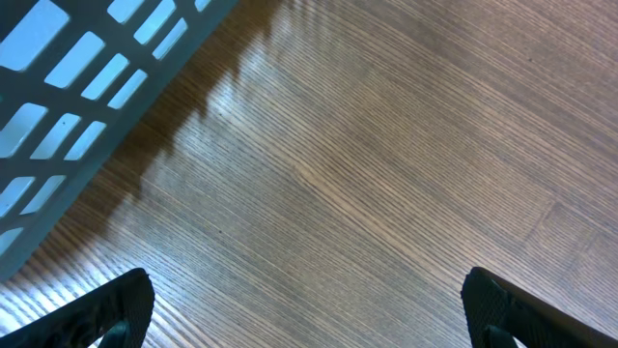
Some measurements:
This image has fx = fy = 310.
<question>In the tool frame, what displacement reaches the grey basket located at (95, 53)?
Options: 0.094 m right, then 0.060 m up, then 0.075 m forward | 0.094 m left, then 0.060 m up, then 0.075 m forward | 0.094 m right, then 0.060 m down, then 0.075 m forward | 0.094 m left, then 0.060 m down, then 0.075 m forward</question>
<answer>0.094 m left, then 0.060 m up, then 0.075 m forward</answer>
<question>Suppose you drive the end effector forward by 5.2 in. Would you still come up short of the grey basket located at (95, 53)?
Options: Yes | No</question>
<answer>No</answer>
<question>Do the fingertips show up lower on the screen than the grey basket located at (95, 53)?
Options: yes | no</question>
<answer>yes</answer>
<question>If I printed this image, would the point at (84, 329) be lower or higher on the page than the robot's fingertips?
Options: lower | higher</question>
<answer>lower</answer>
